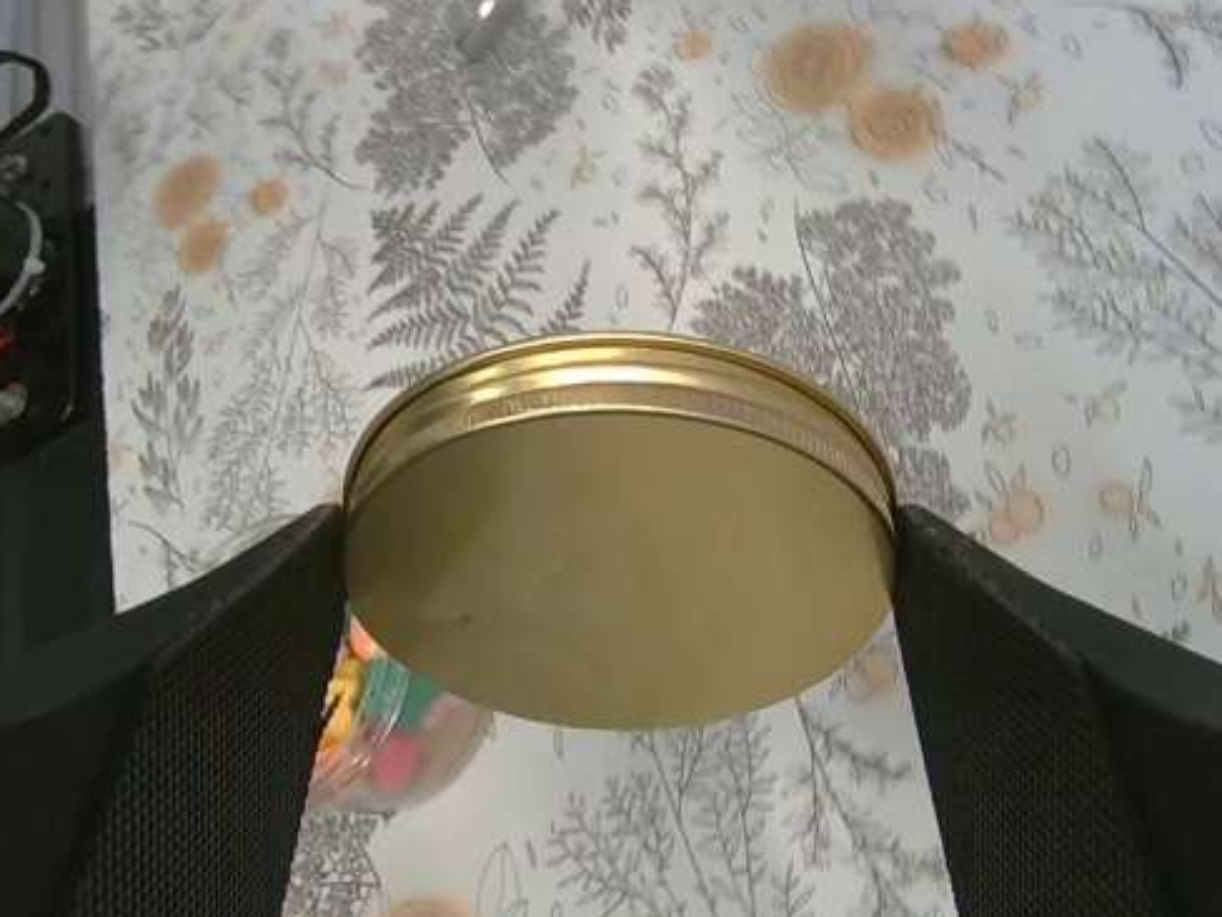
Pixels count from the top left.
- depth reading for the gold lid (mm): 129
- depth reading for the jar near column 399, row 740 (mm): 279
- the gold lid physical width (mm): 73
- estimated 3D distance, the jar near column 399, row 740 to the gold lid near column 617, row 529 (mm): 181
